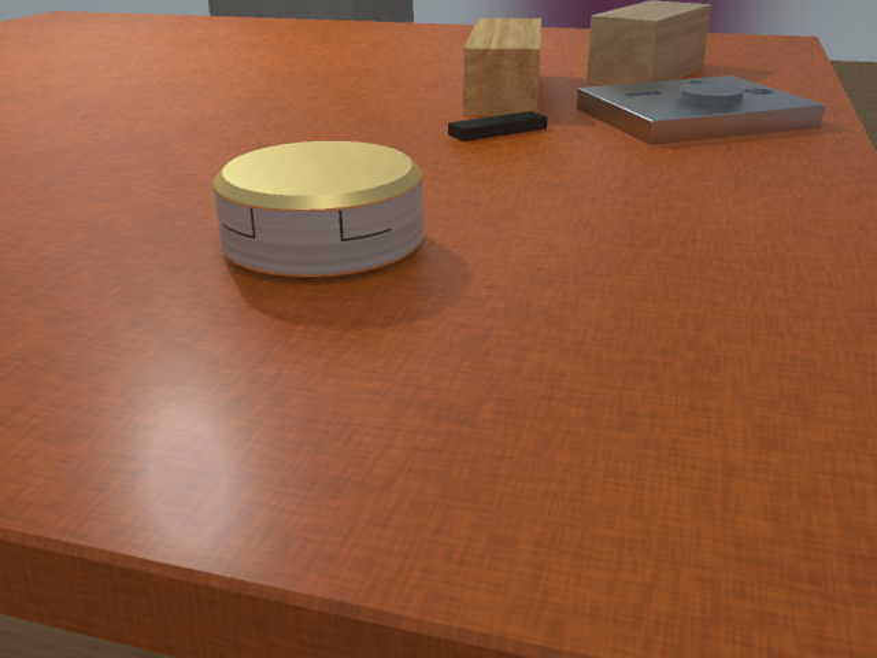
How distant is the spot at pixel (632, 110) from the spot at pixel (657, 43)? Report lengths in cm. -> 12.8
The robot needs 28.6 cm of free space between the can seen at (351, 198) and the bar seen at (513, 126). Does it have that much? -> No
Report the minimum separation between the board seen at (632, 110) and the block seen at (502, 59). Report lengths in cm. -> 2.6
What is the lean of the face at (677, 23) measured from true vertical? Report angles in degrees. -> 1
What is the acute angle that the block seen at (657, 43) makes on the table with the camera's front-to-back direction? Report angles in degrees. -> 36
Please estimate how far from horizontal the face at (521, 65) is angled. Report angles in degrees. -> 90
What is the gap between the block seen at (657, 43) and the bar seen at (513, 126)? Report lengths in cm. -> 12.6
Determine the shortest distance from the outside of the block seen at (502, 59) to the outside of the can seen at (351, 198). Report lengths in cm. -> 19.8
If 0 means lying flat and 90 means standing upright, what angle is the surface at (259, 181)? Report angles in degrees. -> 0
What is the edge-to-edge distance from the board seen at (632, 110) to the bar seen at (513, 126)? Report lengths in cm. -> 4.1
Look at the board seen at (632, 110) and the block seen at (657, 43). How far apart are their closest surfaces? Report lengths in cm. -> 3.0
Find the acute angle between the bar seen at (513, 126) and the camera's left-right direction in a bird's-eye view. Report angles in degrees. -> 28
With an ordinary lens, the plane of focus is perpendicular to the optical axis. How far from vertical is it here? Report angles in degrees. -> 27
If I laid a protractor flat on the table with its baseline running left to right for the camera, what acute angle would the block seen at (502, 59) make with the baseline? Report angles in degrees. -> 84
